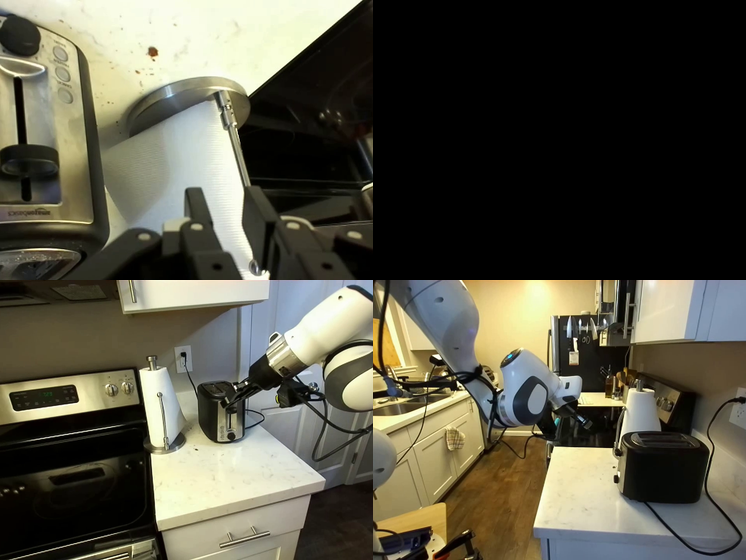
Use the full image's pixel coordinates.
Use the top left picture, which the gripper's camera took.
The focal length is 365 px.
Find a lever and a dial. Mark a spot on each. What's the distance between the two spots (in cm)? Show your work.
Lever: at (29, 160), depth ≈ 21.9 cm
Dial: at (19, 36), depth ≈ 26.0 cm
Difference in the image plane ≈ 9.4 cm
Depth difference = 26.0 − 21.9 = 4.1 cm
Distance = √(difference in the image plane² + depth difference²) = √(9.4² + 4.1²) = 10.3 cm
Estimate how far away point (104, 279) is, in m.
0.099
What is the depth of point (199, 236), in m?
0.122
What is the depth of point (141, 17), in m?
0.324
